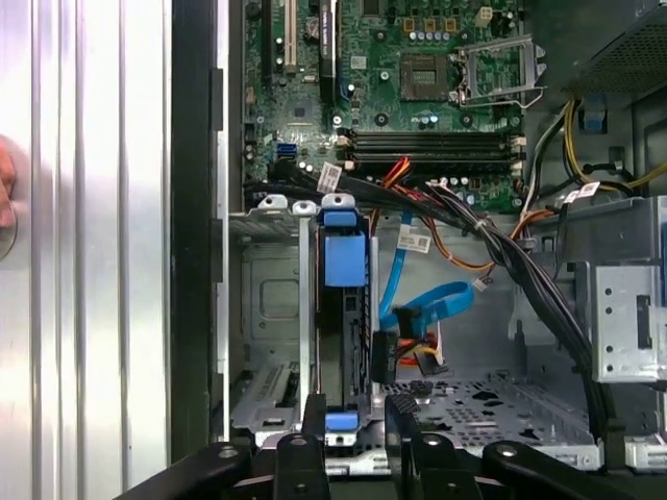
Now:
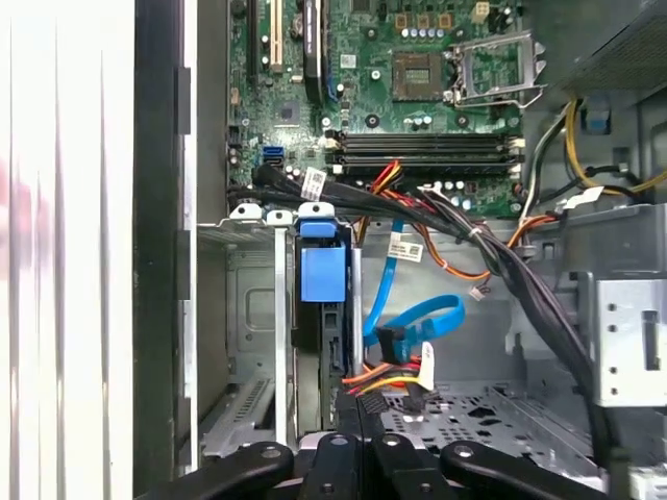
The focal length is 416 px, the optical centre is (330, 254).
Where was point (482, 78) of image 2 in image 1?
[485, 80]
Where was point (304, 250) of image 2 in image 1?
[328, 238]
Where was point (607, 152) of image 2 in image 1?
[603, 151]
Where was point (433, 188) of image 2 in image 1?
[439, 183]
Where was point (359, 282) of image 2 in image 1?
[376, 269]
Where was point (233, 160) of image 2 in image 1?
[249, 156]
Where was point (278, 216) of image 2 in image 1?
[303, 206]
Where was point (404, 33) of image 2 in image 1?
[412, 36]
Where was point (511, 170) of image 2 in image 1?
[512, 167]
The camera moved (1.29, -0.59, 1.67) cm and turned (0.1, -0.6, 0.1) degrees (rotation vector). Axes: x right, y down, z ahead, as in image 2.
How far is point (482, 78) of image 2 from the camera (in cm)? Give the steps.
Match in image 1: (485, 80)
Lens distortion: small
Without the rotation = (485, 80) rotated by (-0.1, 0.6, -0.1) degrees = (490, 80)
Disparity in x = 490 - 482 = 8 px, too small to triangulate
Depth: about 34.6 cm
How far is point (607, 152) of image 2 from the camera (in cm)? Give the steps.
Match in image 1: (603, 151)
Lens distortion: small
Without the rotation = (603, 151) rotated by (-0.1, 0.6, -0.1) degrees = (609, 151)
Disparity in x = 609 - 607 = 2 px, too small to triangulate
Depth: about 35.5 cm
